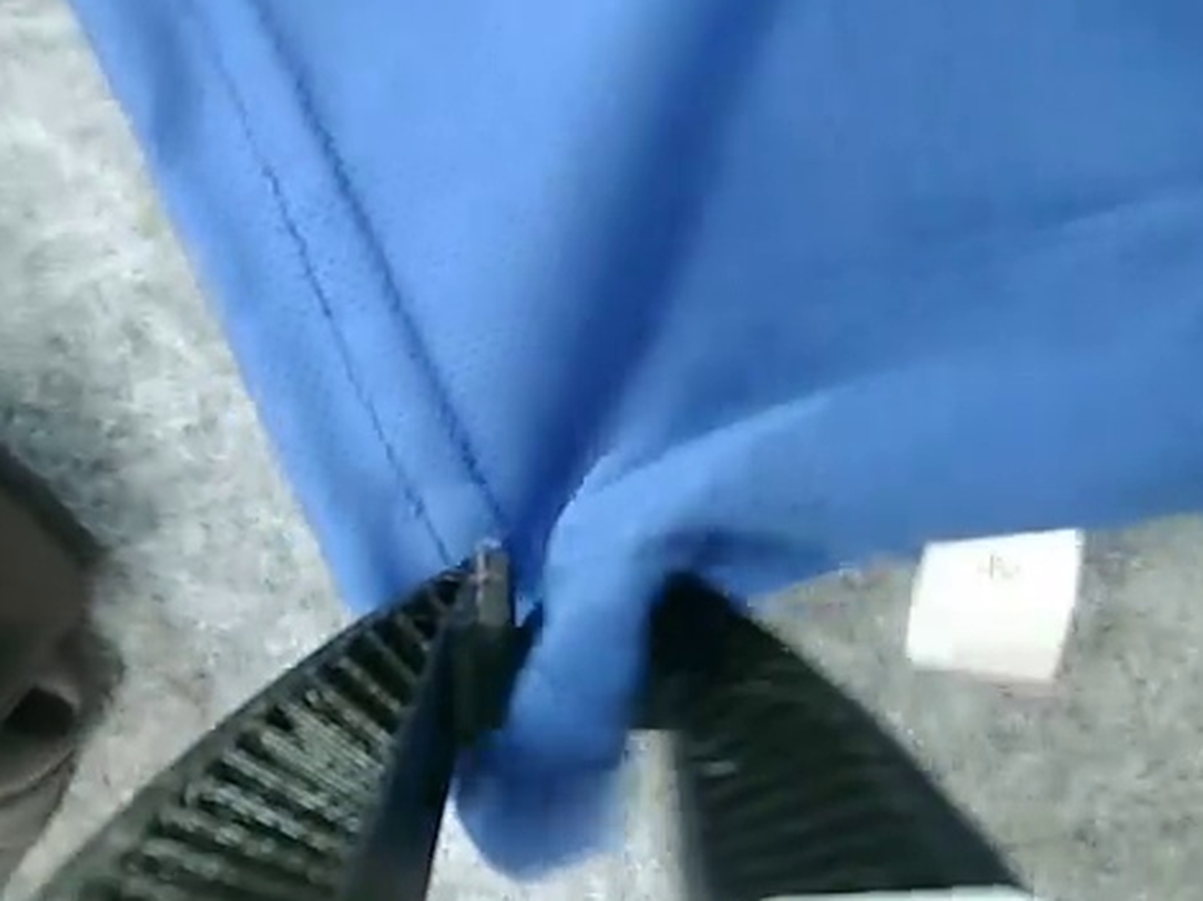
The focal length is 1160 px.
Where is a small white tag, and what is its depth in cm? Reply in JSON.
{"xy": [991, 600], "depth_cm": 13.9}
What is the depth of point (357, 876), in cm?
8.3
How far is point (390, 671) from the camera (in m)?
0.107
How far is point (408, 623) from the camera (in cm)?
11.4
